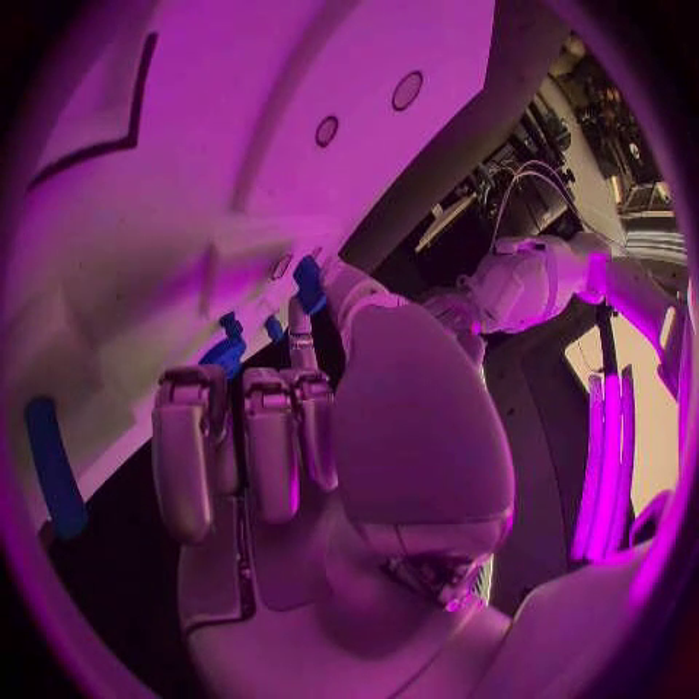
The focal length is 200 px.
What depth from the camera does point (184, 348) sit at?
113mm

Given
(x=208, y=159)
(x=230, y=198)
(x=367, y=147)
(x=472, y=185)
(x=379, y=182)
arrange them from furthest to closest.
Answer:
(x=472, y=185) → (x=379, y=182) → (x=367, y=147) → (x=230, y=198) → (x=208, y=159)

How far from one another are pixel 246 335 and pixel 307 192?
0.155 m

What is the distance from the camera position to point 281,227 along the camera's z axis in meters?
0.103

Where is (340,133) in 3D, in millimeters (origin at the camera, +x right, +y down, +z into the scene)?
(-2, -78, 68)

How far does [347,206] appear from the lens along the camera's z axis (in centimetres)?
14.0

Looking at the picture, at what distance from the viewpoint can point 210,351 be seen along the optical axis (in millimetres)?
152

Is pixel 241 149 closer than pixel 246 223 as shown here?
Yes

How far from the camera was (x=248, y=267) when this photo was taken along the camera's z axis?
0.104m

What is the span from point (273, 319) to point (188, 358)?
0.106 m

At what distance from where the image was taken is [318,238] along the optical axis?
0.149 m

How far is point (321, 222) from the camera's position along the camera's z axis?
13.1 cm

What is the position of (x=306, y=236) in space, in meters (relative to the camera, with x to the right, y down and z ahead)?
(-0.027, -0.065, 0.132)

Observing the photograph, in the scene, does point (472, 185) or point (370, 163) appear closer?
point (370, 163)

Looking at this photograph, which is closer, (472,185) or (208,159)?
(208,159)

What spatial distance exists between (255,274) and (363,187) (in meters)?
0.095

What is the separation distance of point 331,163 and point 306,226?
0.140 ft

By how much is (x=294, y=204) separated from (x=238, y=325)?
3.49 inches

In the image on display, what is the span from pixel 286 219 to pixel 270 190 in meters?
0.028

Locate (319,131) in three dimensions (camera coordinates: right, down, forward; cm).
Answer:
(-1.0, -7.1, 6.1)

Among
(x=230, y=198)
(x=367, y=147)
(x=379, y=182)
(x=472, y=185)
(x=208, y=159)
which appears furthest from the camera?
(x=472, y=185)

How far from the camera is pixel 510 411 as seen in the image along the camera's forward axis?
169.6 centimetres

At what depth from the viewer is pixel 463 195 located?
1.052 m
